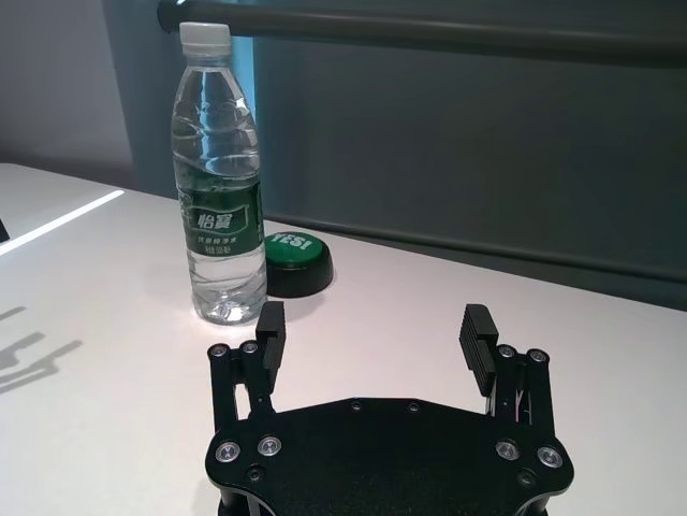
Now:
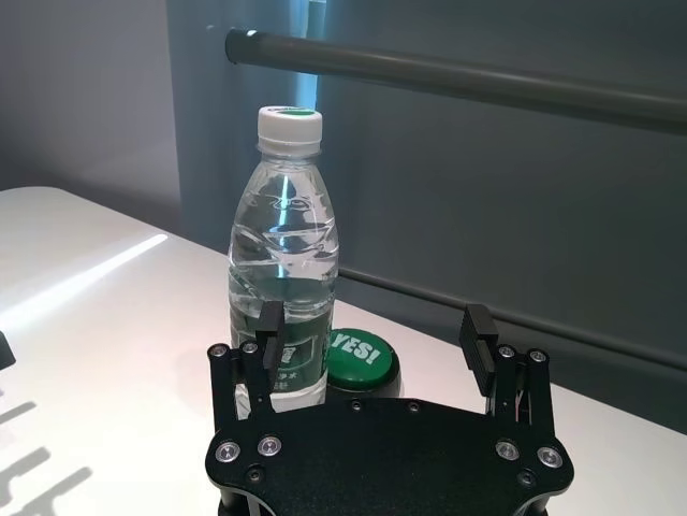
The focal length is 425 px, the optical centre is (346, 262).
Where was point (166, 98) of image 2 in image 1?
[107, 64]
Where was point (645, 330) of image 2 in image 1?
[564, 247]
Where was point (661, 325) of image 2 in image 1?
[576, 240]
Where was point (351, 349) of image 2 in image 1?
[287, 241]
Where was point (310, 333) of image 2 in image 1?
[242, 202]
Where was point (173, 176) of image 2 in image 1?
[122, 139]
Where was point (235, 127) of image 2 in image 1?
hidden
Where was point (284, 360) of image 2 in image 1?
[225, 226]
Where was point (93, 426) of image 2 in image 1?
[78, 315]
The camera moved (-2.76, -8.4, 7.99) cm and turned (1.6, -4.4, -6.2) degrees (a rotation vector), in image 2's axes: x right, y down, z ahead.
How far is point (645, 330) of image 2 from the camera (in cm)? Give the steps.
Match in image 1: (564, 247)
Lens distortion: small
Without the rotation = (564, 247) rotated by (-1.6, 4.4, 6.2) degrees = (607, 285)
Parallax in y = 285 - 330 = -45 px
Pixels from centre = 285 - 262 = 23 px
Depth = (focal length × move down - pixels from centre × move ahead) / parallax = (425 × (-8.4) - 23 × 7.99) / (-45) = (-3570 - 183.77) / (-45) = -3753.77 / (-45) = 83.4 cm
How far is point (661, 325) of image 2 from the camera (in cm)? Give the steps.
Match in image 1: (576, 240)
Lens distortion: small
Without the rotation = (576, 240) rotated by (-1.6, 4.4, 6.2) degrees = (620, 279)
Parallax in y = 279 - 325 = -46 px
Pixels from centre = 279 - 262 = 17 px
Depth = (focal length × move down - pixels from centre × move ahead) / parallax = (425 × (-8.4) - 17 × 7.99) / (-46) = (-3570 - 135.83) / (-46) = -3705.83 / (-46) = 80.6 cm
